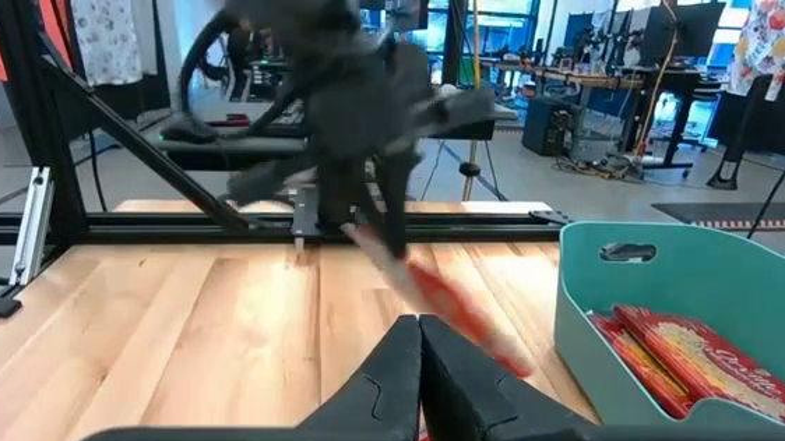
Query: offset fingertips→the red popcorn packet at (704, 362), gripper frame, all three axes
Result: 10.3 inches right, 6.3 inches down, 8.8 inches forward.
